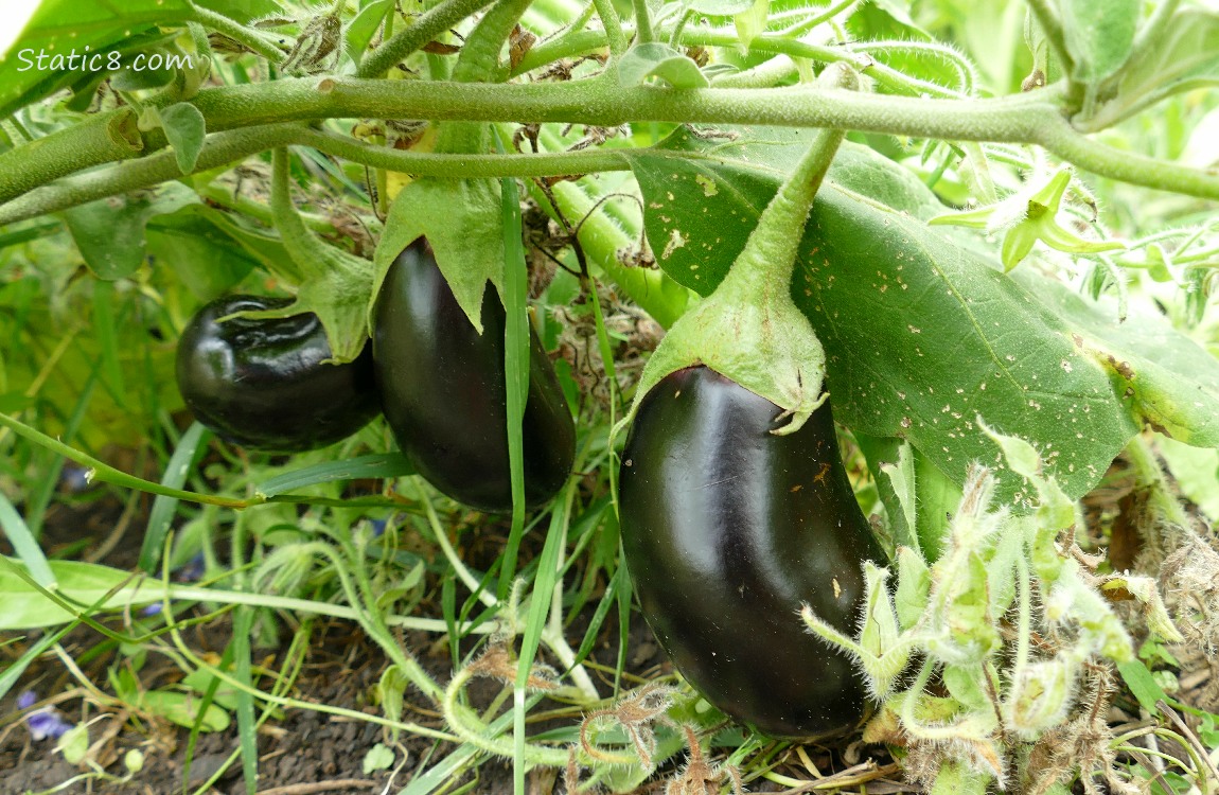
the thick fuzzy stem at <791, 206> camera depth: 348 millimetres
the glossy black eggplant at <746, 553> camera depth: 333 millimetres
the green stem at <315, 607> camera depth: 462 millimetres
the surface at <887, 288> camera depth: 375 millimetres
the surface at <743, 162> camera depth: 384 millimetres
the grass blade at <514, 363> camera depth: 382 millimetres
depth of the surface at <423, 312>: 383 millimetres
